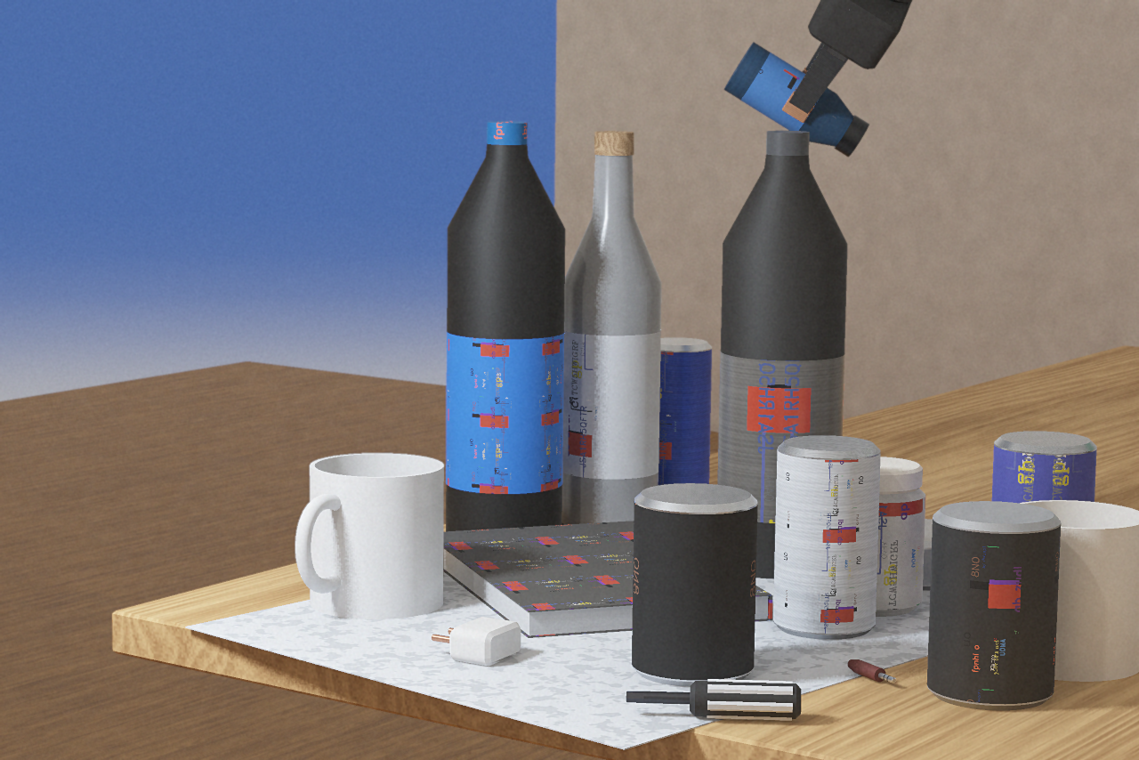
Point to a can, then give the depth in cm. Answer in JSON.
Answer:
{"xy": [694, 583], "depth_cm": 151.6}

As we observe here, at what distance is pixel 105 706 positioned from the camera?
4.199 metres

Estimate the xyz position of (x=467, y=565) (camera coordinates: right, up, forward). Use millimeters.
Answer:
(-70, -127, 1764)

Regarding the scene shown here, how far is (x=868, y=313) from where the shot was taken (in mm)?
6387

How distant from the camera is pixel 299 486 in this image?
19.881ft

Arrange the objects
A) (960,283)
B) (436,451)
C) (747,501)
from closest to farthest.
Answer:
(747,501), (960,283), (436,451)

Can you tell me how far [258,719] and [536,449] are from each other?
7.647ft

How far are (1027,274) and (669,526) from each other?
4.575 metres

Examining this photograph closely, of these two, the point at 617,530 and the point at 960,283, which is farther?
the point at 960,283

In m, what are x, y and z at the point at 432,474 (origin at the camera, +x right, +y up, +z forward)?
(-0.090, -0.062, 1.691)

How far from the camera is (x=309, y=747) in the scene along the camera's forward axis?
13.065ft

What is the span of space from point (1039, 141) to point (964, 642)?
14.936 ft

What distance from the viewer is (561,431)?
6.335 feet

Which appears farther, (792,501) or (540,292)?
(540,292)

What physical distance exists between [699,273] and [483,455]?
5.001m

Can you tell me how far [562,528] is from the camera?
74.34 inches

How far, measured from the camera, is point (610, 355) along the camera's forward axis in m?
1.946

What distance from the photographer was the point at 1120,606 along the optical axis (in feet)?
5.097
